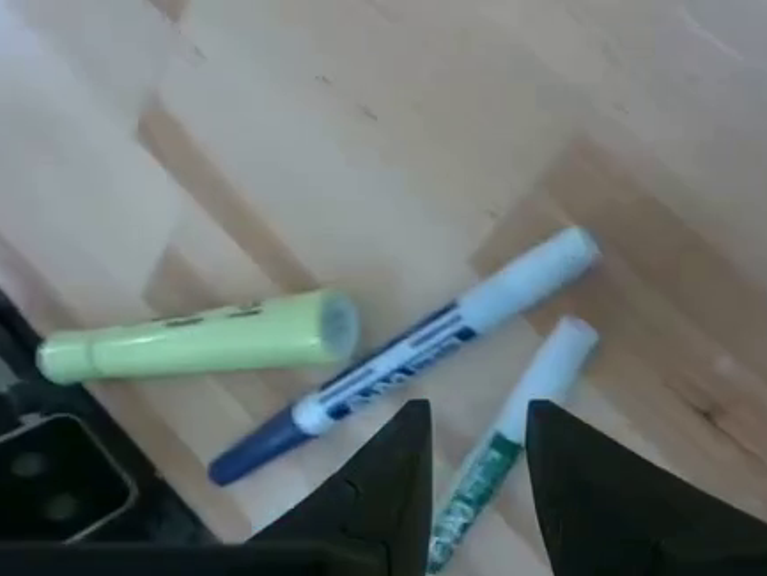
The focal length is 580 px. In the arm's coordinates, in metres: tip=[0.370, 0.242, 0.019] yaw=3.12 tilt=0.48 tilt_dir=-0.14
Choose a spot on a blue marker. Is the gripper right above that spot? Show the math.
Blue marker: at (534, 275)
Spot straight below the gripper: (523, 370)
Error right in the picture ≈ 0.004 m
Error up in the picture ≈ 0.025 m
Picture right, in the arm's axes = (cos(yaw), sin(yaw)) = (cos(3.12), sin(3.12)) = (-1.000, 0.022)
Picture up, in the arm's axes = (-sin(yaw), cos(yaw)) = (-0.022, -1.000)
Move = error right × picture right + error up × picture up = 0.004 × (-1.000, 0.022) + 0.025 × (-0.022, -1.000) = (-0.005, -0.025) m
Goal = tip + move = (0.370, 0.242) + (-0.005, -0.025) = (0.365, 0.217) m
Length of the move = √((-0.005)² + (-0.025)²) = 0.025 m
Lined up (within 0.02 m)? 0.025 ≥ 0.02, so no
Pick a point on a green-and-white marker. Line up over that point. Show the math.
Green-and-white marker: at (546, 381)
Spot straight below the gripper: (523, 370)
Error right in the picture ≈ 0.005 m
Error up in the picture ≈ -0.001 m
Picture right, in the arm's axes = (cos(yaw), sin(yaw)) = (cos(3.12), sin(3.12)) = (-1.000, 0.022)
Picture up, in the arm's axes = (-sin(yaw), cos(yaw)) = (-0.022, -1.000)
Move = error right × picture right + error up × picture up = 0.005 × (-1.000, 0.022) + (-0.001) × (-0.022, -1.000) = (-0.005, 0.001) m
Goal = tip + move = (0.370, 0.242) + (-0.005, 0.001) = (0.365, 0.243) m
Length of the move = √((-0.005)² + 0.001²) = 0.005 m
Lined up to begin with (within 0.02 m)? 0.005 < 0.02, so yes
